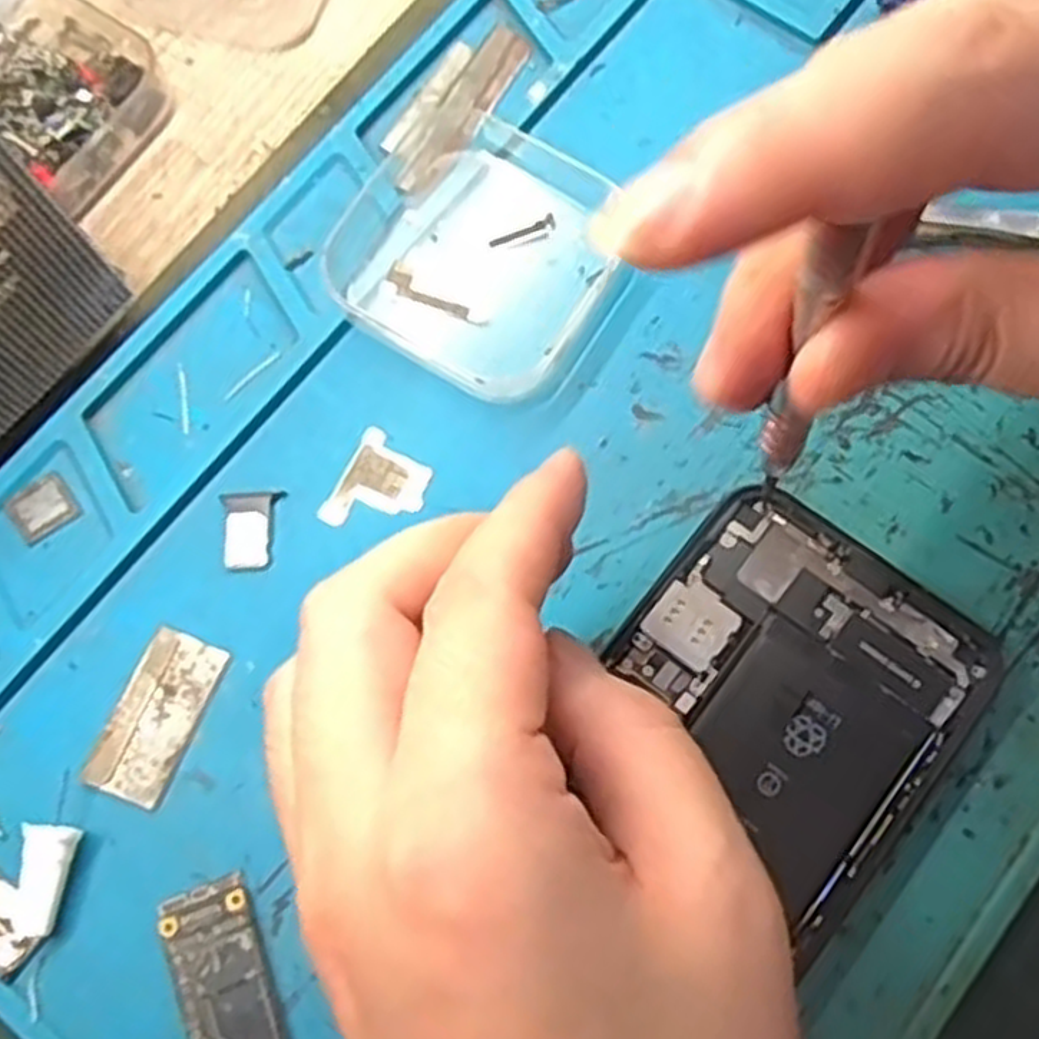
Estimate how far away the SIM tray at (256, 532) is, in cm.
24.2
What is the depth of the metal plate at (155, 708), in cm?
23.2
